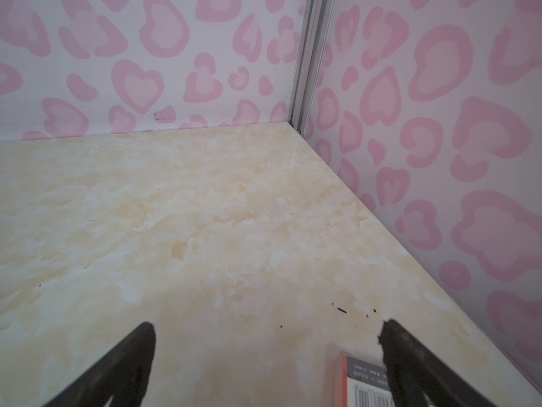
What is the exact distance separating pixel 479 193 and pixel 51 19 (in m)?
0.55

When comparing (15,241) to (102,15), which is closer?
(15,241)

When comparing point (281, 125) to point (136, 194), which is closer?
point (136, 194)

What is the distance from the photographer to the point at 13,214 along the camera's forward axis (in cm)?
22.9

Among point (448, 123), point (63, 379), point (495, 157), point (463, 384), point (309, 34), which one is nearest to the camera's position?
point (463, 384)

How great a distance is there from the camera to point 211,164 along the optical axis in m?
0.34

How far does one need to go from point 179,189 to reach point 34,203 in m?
0.15

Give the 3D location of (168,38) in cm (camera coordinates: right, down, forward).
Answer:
(-15.5, -23.4, 34.2)

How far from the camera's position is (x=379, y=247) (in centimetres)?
26.4

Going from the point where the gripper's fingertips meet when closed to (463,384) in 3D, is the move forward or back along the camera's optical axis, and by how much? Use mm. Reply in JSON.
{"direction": "back", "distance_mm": 32}

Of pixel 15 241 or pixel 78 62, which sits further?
pixel 78 62

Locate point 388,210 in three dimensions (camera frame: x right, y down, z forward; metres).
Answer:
(0.182, 0.010, 0.358)

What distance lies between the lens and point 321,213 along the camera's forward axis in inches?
11.48

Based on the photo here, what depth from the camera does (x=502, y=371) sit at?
188 millimetres

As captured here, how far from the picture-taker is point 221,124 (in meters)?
0.46

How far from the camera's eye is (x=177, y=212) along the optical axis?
0.26 metres

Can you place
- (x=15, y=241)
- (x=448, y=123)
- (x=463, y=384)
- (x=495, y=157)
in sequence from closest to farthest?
(x=463, y=384), (x=15, y=241), (x=495, y=157), (x=448, y=123)

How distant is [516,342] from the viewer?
24.2 cm

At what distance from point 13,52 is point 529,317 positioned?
65.7 centimetres

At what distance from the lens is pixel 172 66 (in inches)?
14.36

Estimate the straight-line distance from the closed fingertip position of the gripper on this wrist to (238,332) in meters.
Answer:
0.10

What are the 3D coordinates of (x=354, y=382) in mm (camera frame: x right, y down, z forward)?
(56, 113, 155)

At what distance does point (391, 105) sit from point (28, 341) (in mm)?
437

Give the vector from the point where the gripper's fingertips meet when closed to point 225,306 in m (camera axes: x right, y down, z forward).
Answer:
(-0.036, 0.032, 0.099)

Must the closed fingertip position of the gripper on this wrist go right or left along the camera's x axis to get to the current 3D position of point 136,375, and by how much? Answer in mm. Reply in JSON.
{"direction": "left", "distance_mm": 45}

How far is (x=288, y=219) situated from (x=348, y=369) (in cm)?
15.1

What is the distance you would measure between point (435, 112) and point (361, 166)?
13.1cm
